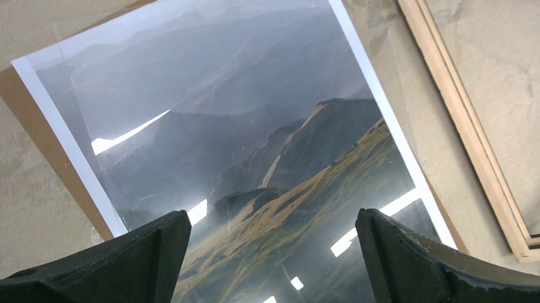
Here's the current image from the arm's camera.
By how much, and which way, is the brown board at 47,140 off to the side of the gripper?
left 211 millimetres

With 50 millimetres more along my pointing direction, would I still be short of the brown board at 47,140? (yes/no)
yes

